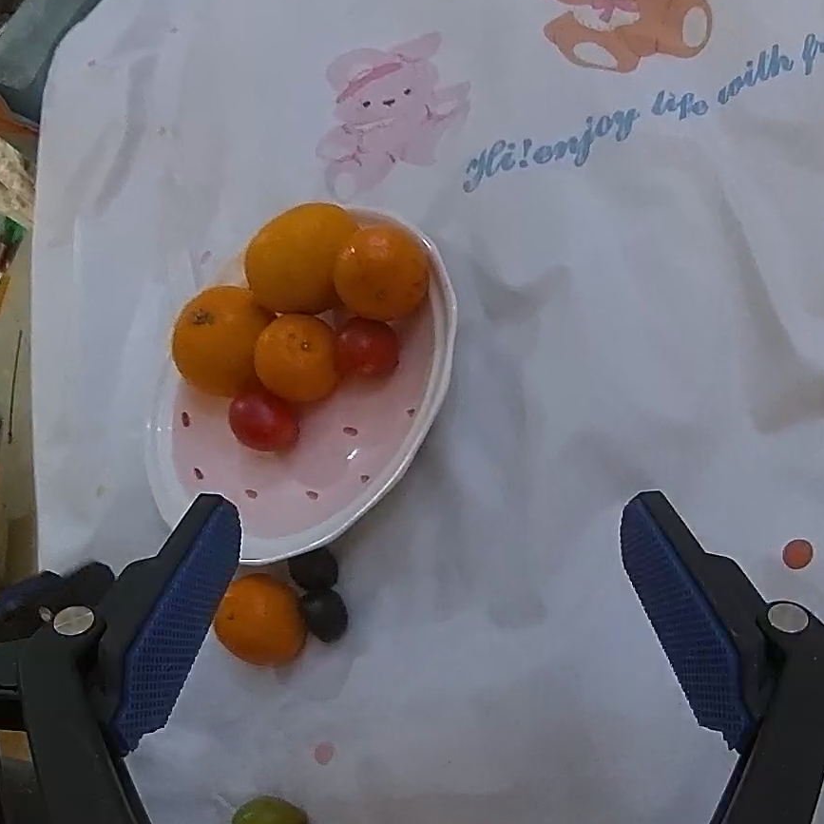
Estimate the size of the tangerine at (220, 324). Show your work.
Physical size ≈ 5.8 cm
Endpoints: (202, 390), (232, 286)
Size in the image = √((232 − 202)² + (390 − 286)²) = 108 px
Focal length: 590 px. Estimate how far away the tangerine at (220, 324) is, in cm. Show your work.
Depth = focal length × physical size ÷ size in the image = 590 × 5.8 ÷ 108 = 31.7 cm
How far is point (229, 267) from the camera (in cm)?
34.5
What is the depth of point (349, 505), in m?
0.24
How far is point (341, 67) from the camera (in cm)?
40.7
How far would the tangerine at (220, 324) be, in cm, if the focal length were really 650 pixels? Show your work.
Depth = focal length × physical size ÷ size in the image = 650 × 5.8 ÷ 108 = 34.9 cm
